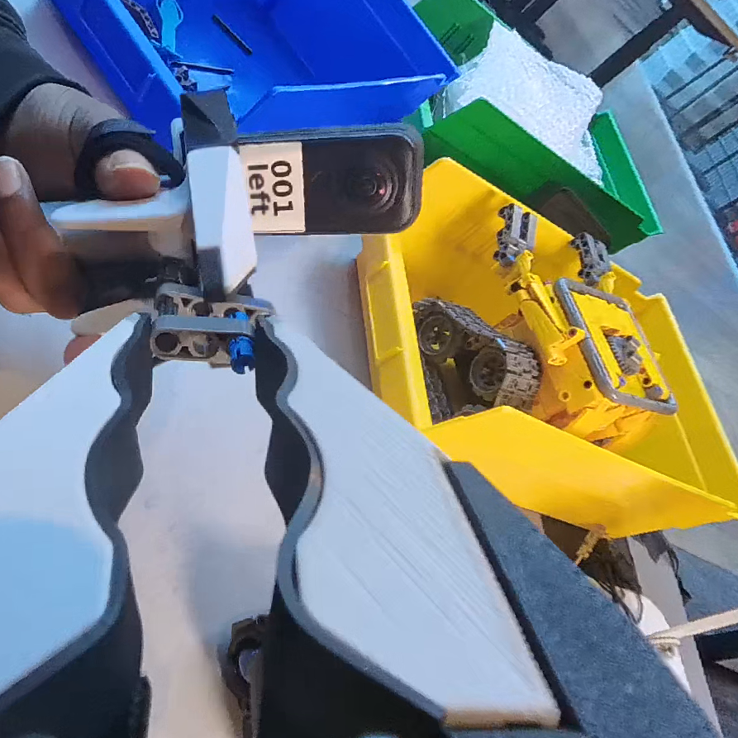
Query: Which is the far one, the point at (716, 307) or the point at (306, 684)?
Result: the point at (716, 307)
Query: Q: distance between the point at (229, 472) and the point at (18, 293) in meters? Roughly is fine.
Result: ~0.17 metres
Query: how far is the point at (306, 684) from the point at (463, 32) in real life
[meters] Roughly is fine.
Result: ~0.83 metres
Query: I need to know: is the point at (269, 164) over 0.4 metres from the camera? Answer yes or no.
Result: no
